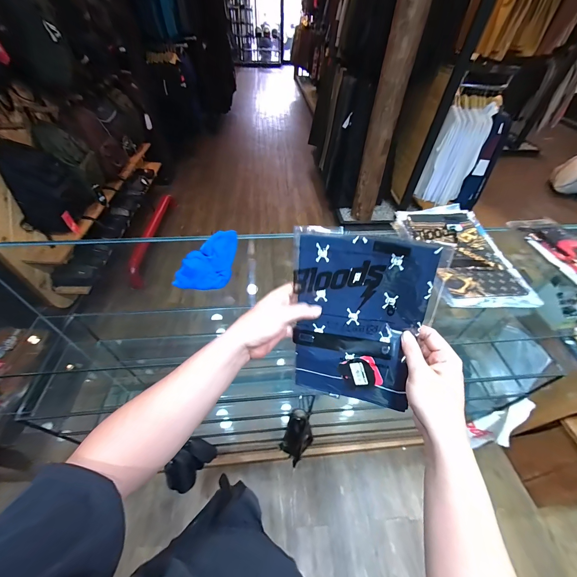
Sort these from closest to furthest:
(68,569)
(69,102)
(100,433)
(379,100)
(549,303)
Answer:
(68,569) < (100,433) < (549,303) < (69,102) < (379,100)

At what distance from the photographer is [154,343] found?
1393 mm

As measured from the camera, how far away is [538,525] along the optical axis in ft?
4.274

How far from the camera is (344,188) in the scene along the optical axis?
2731 mm

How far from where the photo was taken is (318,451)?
144.9 cm

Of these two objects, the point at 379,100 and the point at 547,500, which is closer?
the point at 547,500

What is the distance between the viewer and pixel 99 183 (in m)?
1.961

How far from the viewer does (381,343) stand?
41.6cm

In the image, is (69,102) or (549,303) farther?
(69,102)

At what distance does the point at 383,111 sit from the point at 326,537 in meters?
2.902

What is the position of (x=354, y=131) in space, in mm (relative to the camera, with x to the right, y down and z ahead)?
(625, -1484, 2454)

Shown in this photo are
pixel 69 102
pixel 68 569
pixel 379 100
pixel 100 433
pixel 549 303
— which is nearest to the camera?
pixel 68 569

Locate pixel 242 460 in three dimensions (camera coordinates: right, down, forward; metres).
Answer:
(-0.249, 0.939, 1.421)

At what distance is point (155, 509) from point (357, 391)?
1.636 metres

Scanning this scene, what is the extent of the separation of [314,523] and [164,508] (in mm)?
775

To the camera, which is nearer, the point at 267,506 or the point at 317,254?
the point at 317,254

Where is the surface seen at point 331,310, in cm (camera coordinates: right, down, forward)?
(7.0, 3.6, 42.5)

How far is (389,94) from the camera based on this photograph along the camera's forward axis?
2080 millimetres

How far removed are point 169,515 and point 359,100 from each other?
126.15 inches

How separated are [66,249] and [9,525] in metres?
2.019

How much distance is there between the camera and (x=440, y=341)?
14.88 inches

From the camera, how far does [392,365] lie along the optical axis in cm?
41.2

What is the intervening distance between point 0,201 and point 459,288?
7.555ft
